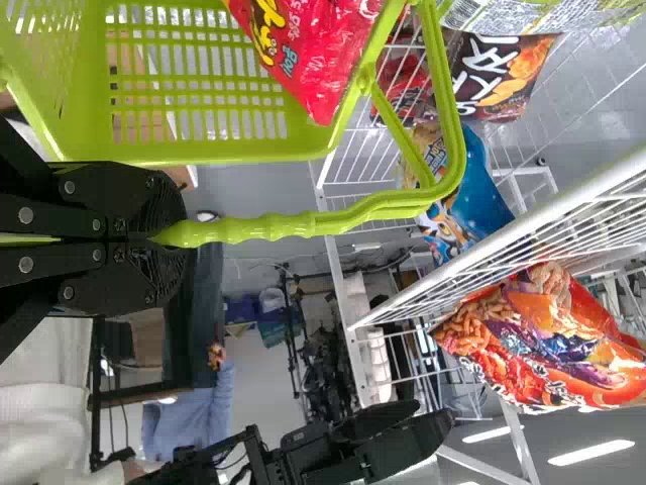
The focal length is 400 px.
Query: Please tell me whether the basket near 242,153 or the surface at 331,224 is farther from the camera.
Result: The basket near 242,153.
Query: what depth is the surface at 172,151 at
Answer in cm.
Result: 31.6 centimeters.
Query: Measure the straight-line distance from the basket near 242,153 to the surface at 119,18. Answer in cm.
Result: 14.5 centimeters.
Query: Let me know whether the surface at 155,30 is farther from the camera than 50 centimeters.
Result: No.
Query: What's the range from the camera to the surface at 208,54 in cm?
Result: 34.6 centimeters.
Query: i need the depth for the surface at 197,66
Answer in cm.
Result: 34.2 centimeters.
